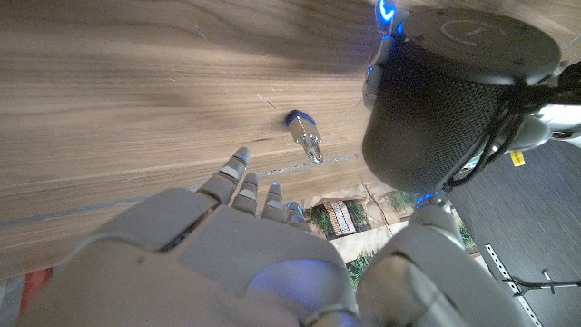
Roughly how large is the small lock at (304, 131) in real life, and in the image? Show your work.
Physical span ~ 7.9 cm
Edge pixels: (294, 110), (320, 162)
Span in pixels = sqrt((320 - 294)**2 + (162 - 110)**2) = 58 px
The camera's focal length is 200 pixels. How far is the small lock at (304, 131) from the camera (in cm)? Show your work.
Distance = focal length * physical span / span in pixels = 200 * 7.9 / 58 = 27.2 cm
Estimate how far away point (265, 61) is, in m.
0.21
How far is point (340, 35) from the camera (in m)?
0.22
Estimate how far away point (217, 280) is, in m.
0.06
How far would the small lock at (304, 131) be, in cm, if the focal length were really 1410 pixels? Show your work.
Distance = focal length * physical span / span in pixels = 1410 * 7.9 / 58 = 192.1 cm
